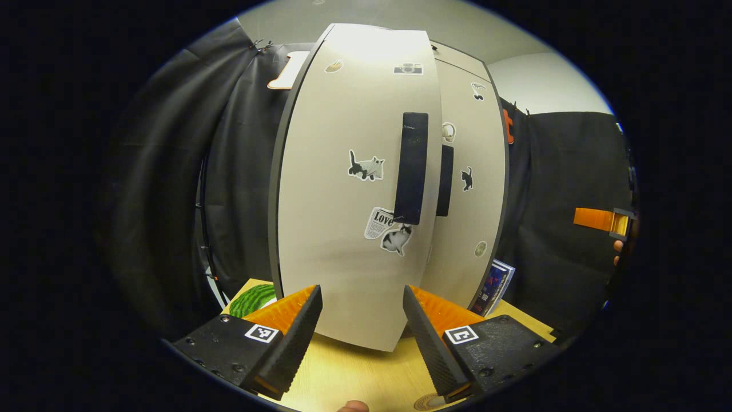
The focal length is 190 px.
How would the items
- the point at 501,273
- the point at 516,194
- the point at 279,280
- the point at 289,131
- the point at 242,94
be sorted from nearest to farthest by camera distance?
the point at 289,131 < the point at 279,280 < the point at 501,273 < the point at 242,94 < the point at 516,194

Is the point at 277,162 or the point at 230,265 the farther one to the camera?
the point at 230,265

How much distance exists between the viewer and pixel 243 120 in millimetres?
524

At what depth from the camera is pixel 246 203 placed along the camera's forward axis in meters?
0.59

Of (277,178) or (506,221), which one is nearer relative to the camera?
(277,178)

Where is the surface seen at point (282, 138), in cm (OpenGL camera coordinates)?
(-14.0, 13.6, -26.4)

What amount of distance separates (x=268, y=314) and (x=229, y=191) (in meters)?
0.66

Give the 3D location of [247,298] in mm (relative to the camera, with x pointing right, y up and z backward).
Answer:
(-325, -280, -370)

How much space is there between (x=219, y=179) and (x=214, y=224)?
0.19 m

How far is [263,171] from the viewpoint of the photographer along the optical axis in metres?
0.59

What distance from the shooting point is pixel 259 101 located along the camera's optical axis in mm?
529

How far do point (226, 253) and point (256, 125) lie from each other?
0.58 metres

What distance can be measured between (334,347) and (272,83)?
1.07m

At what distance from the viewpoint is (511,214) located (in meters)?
0.72

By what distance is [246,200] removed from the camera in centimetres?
59.0

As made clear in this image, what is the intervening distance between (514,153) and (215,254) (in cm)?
144.8

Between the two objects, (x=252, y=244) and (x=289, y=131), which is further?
(x=252, y=244)

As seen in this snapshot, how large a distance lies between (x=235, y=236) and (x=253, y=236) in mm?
78

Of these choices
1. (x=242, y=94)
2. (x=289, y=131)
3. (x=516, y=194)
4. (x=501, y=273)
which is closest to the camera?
(x=289, y=131)

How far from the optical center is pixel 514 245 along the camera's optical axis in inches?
29.16

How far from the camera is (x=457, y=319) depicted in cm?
8.2

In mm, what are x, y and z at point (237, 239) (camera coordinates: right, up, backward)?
(-510, -136, -591)

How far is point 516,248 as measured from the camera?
72.1 cm
